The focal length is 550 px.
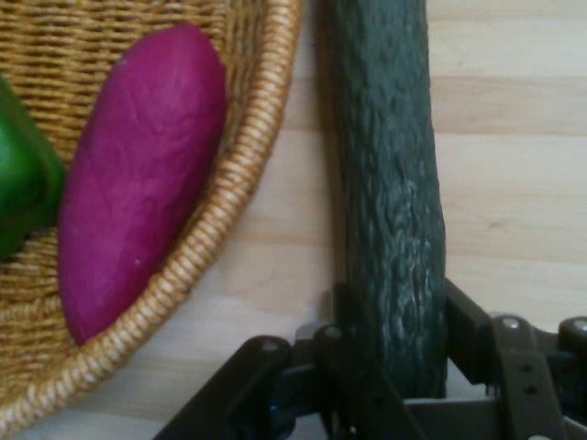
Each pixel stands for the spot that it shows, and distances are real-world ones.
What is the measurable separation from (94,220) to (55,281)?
0.199 ft

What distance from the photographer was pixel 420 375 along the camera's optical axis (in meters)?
0.16

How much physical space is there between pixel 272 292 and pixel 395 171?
0.246 feet

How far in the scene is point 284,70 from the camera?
163mm

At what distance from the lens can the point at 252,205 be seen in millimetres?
223

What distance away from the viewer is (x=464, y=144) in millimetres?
214

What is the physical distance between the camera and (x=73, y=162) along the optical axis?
194 mm

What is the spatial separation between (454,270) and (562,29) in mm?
103

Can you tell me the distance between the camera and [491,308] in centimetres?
20.3

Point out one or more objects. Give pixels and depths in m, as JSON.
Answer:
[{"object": "cucumber", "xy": [390, 183], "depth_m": 0.167}, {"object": "purple sweet potato", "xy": [138, 183], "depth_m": 0.185}]

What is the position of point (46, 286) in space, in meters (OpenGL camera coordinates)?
(-0.101, -0.027, -0.228)

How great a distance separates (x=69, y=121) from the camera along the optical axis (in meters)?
0.24

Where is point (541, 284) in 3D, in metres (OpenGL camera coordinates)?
(0.089, -0.024, -0.202)

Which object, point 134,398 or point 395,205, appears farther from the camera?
point 134,398

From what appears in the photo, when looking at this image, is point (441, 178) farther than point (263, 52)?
Yes

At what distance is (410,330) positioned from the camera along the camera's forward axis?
157 mm

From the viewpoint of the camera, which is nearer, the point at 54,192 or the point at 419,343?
the point at 419,343

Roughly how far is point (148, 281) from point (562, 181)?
15.3 centimetres
